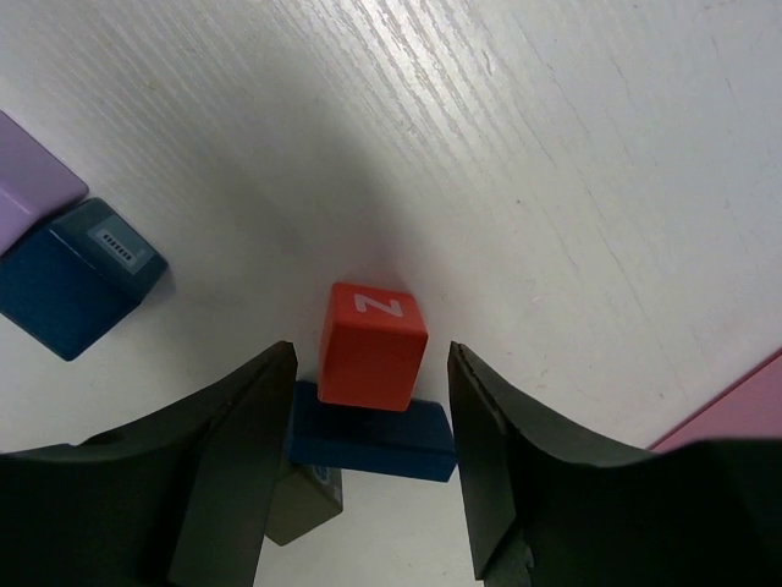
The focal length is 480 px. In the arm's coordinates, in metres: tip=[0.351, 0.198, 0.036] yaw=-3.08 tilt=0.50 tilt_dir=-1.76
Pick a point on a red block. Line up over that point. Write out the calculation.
Red block: pixel (373, 343)
Going straight down, the gripper lands at: (371, 353)
Error right in the picture ≈ 0.000 m
Error up in the picture ≈ 0.007 m
Picture right, in the arm's axes = (cos(yaw), sin(yaw)) = (cos(-3.08), sin(-3.08)) = (-0.998, -0.062)
Picture up, in the arm's axes = (-sin(yaw), cos(yaw)) = (0.062, -0.998)
Move = error right × picture right + error up × picture up = 0.000 × (-0.998, -0.062) + 0.007 × (0.062, -0.998) = (0.000, -0.007) m
Target = tip + move = (0.351, 0.198) + (0.000, -0.007) = (0.351, 0.191) m
Length of the move = √(0.000² + (-0.007)²) = 0.007 m
Lined up before the move (within 0.02 m)? 0.007 < 0.02, so yes
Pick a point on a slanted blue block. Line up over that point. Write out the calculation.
Slanted blue block: pixel (82, 269)
Going straight down, the gripper lands at: (371, 353)
Error right in the picture ≈ -0.075 m
Error up in the picture ≈ 0.033 m
Picture right, in the arm's axes = (cos(yaw), sin(yaw)) = (cos(-3.08), sin(-3.08)) = (-0.998, -0.062)
Picture up, in the arm's axes = (-sin(yaw), cos(yaw)) = (0.062, -0.998)
Move = error right × picture right + error up × picture up = -0.075 × (-0.998, -0.062) + 0.033 × (0.062, -0.998) = (0.077, -0.028) m
Target = tip + move = (0.351, 0.198) + (0.077, -0.028) = (0.428, 0.170) m
Length of the move = √(0.077² + (-0.028)²) = 0.082 m
Lined up before the move (within 0.02 m)? 0.082 ≥ 0.02, so no
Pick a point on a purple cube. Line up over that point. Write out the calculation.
Purple cube: pixel (39, 186)
Going straight down, the gripper lands at: (371, 353)
Error right in the picture ≈ -0.085 m
Error up in the picture ≈ 0.052 m
Picture right, in the arm's axes = (cos(yaw), sin(yaw)) = (cos(-3.08), sin(-3.08)) = (-0.998, -0.062)
Picture up, in the arm's axes = (-sin(yaw), cos(yaw)) = (0.062, -0.998)
Move = error right × picture right + error up × picture up = -0.085 × (-0.998, -0.062) + 0.052 × (0.062, -0.998) = (0.088, -0.047) m
Target = tip + move = (0.351, 0.198) + (0.088, -0.047) = (0.439, 0.151) m
Length of the move = √(0.088² + (-0.047)²) = 0.100 m
Lined up before the move (within 0.02 m)? 0.100 ≥ 0.02, so no
